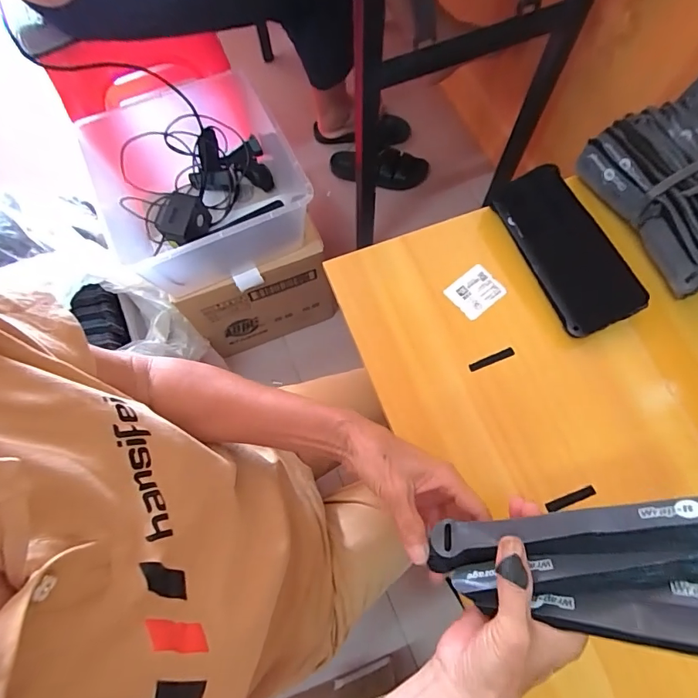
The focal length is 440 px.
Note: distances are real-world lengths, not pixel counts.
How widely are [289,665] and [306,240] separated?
0.639 metres

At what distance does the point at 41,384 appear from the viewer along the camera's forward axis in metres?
0.240

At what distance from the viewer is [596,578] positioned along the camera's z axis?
265mm

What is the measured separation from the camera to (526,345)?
0.492 meters

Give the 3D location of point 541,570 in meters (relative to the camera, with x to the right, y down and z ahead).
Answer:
(0.122, 0.141, 0.271)

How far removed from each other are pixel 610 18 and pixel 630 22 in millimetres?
33

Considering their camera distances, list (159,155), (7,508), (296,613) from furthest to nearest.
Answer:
(159,155), (296,613), (7,508)

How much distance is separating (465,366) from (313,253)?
409mm

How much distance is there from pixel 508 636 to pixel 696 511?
0.422ft

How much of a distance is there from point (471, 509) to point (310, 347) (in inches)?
29.83

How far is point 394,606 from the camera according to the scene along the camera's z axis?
857 mm

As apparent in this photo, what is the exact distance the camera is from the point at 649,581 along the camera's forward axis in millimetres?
251

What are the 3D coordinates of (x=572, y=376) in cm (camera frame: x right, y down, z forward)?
(25.2, 3.1, 48.7)

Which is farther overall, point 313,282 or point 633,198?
point 313,282

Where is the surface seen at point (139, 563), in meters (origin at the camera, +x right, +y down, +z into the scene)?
(-0.110, 0.113, 0.230)

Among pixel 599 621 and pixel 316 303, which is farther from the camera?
pixel 316 303

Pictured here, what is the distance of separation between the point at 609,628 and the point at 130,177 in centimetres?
95.2

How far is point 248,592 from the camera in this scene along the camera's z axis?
29.9cm

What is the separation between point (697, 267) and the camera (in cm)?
44.4

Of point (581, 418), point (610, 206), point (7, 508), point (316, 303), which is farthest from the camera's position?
point (316, 303)

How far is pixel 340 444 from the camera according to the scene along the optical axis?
0.358 metres

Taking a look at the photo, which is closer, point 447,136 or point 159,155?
point 159,155

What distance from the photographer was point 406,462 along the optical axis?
1.118 ft
